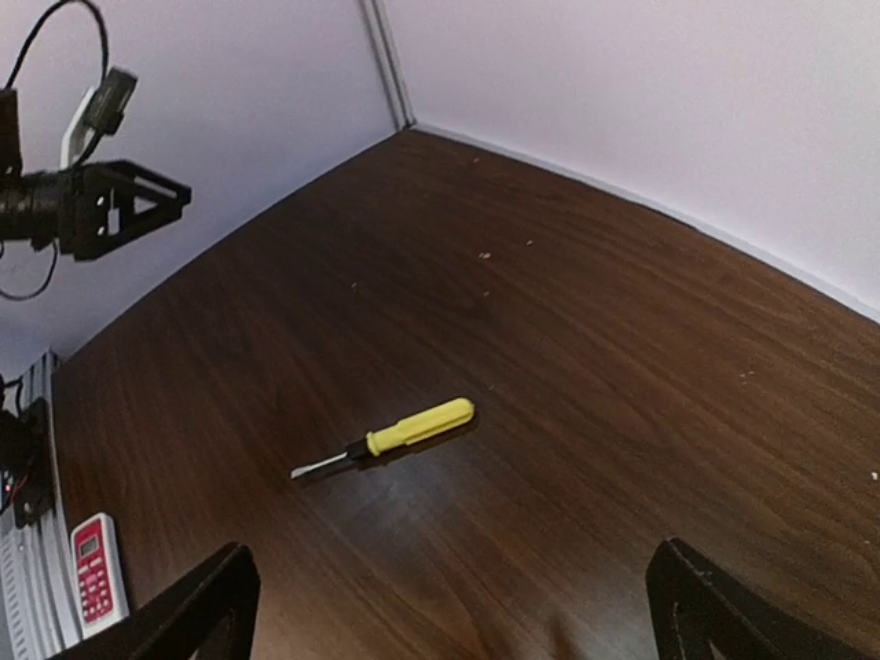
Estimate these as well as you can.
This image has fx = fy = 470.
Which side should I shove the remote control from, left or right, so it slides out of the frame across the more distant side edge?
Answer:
left
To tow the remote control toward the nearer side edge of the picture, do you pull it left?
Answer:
yes
